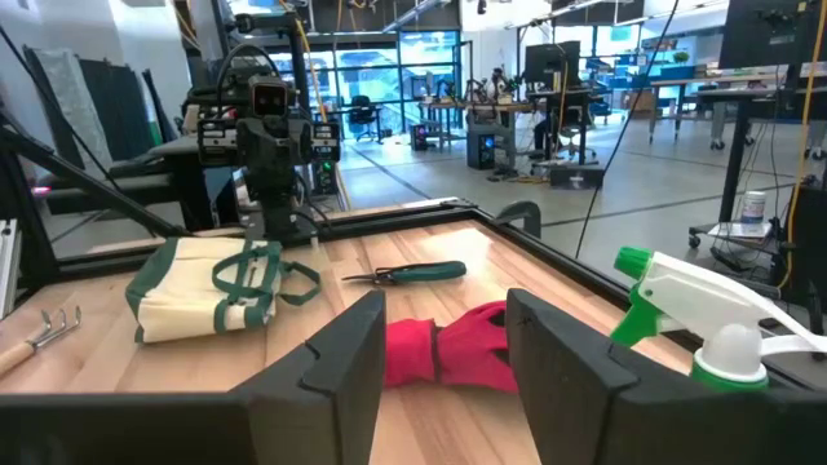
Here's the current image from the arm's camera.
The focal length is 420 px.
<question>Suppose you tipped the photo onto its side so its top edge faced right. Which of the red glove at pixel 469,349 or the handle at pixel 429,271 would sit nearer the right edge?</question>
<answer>The handle</answer>
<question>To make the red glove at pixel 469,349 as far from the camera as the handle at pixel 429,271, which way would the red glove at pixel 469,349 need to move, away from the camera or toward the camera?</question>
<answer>Away from the camera</answer>
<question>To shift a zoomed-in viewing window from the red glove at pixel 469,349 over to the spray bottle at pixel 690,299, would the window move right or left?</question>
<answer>Right</answer>
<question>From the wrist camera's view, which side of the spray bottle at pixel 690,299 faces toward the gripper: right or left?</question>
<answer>Left</answer>
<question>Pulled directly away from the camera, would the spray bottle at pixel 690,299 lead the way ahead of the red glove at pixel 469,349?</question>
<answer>No</answer>
